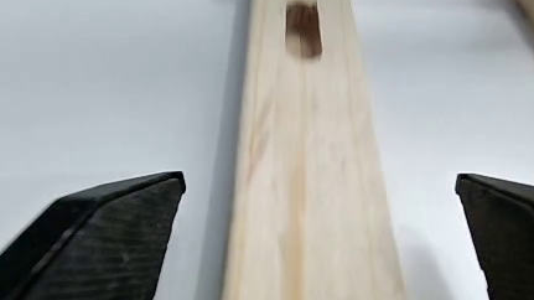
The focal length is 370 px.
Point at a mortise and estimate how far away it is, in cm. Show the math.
Position in the image: (302, 26)
Endpoints: (285, 30), (320, 30)
Apparent size = 320 - 285 = 35 px
Real size ~ 1.2 cm
Depth = focal length * real size / apparent size = 370 * 1.2 / 35 = 12.7 cm
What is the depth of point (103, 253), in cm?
6.5
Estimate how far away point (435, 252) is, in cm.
9.9
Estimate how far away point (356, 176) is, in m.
0.091
